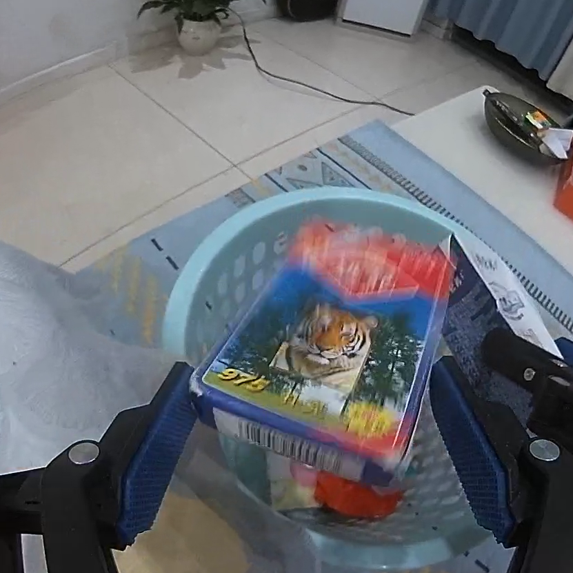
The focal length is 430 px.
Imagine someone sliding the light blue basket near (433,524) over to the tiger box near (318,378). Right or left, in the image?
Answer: left
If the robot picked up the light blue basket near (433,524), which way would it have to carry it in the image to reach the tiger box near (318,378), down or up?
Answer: up
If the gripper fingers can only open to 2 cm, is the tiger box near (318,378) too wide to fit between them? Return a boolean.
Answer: true
